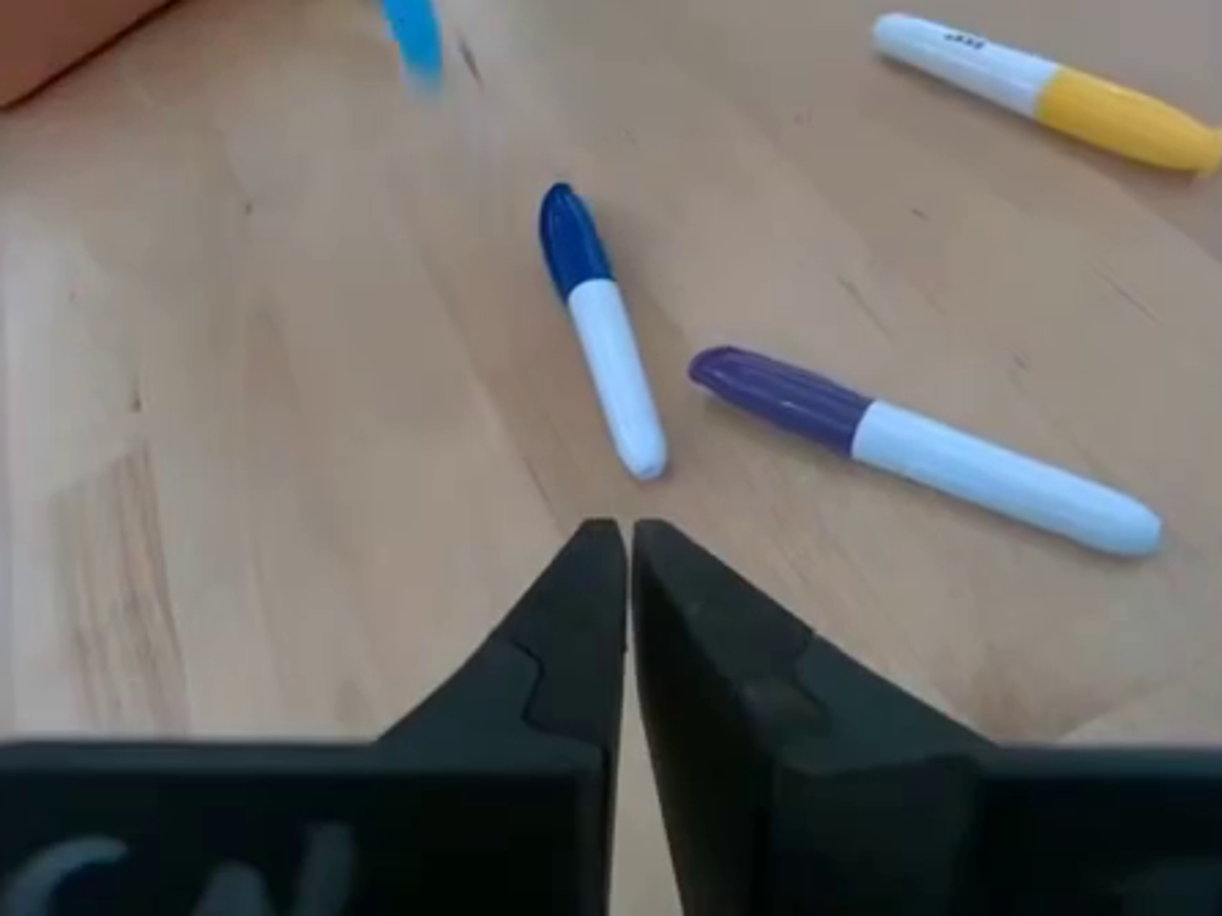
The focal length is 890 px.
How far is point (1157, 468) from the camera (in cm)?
15.9
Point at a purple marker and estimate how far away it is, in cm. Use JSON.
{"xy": [884, 436], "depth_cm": 16.7}
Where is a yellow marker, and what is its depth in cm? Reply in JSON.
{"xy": [1114, 118], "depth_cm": 18.7}
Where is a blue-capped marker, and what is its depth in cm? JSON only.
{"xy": [572, 247], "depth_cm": 22.0}
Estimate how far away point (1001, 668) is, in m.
0.15
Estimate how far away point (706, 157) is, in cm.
23.6
